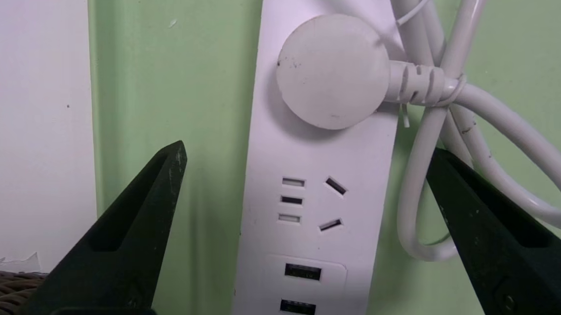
distance to point (185,21) minus distance to the smooth white plastic power strip at (312,183) ... 3.0 cm.
3D dist point (185,21) to the smooth white plastic power strip at (312,183) ... 8.9 cm.
point-to-point distance point (325,255)–point (241,8) ... 10.4 cm.
line length point (237,221) to point (78,53) ... 10.6 cm.
depth to point (187,225) ... 14.6 cm.
proximity winner point (237,221) vs point (507,286) ... Point (507,286).
distance from point (507,286) to point (187,225) ... 12.1 cm.
